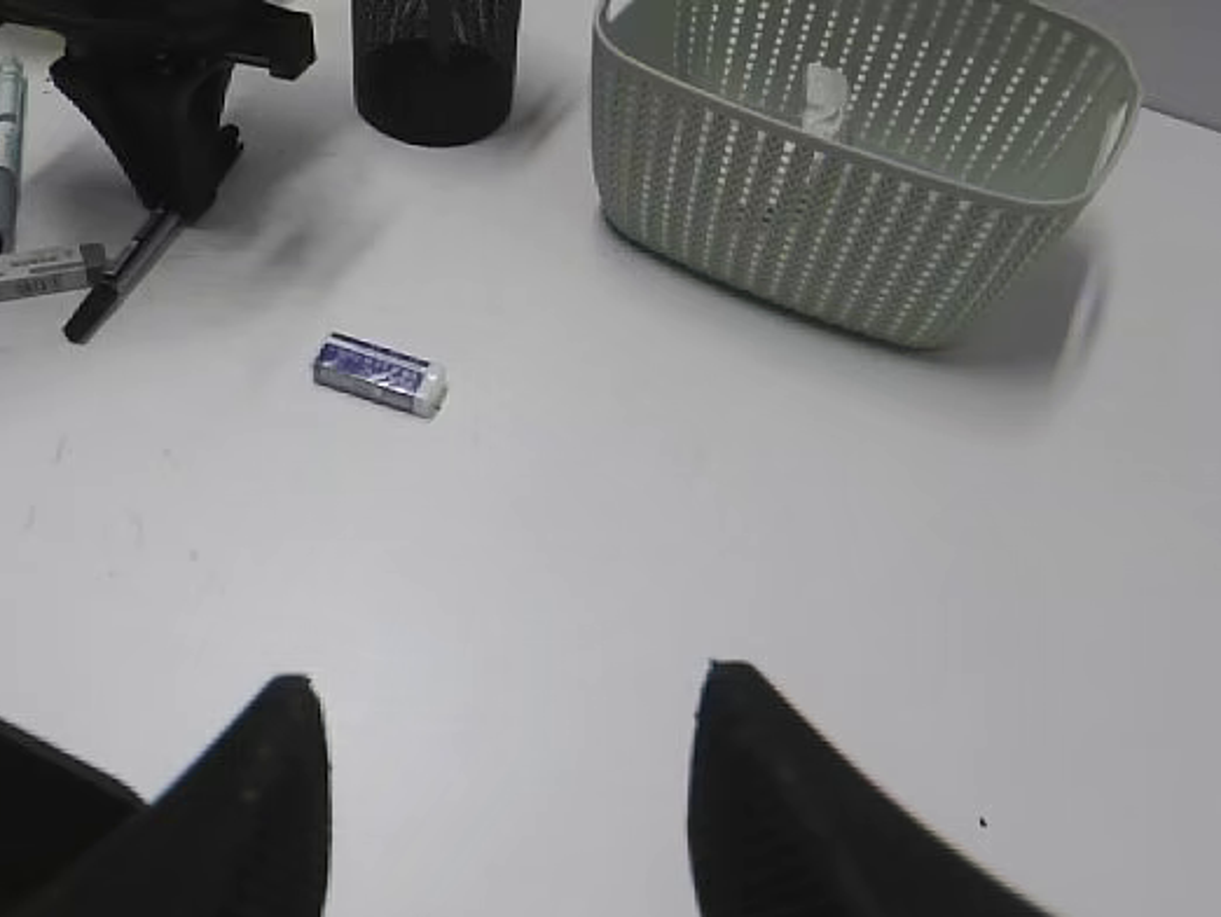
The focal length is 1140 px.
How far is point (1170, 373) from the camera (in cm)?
48.5
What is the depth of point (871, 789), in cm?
9.3
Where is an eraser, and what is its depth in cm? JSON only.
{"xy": [69, 267], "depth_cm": 45.1}
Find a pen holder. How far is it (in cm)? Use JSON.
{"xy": [433, 59], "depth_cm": 50.7}
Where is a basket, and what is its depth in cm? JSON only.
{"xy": [988, 118], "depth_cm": 51.9}
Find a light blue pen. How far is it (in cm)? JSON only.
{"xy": [5, 83], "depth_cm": 51.5}
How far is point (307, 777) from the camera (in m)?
0.105
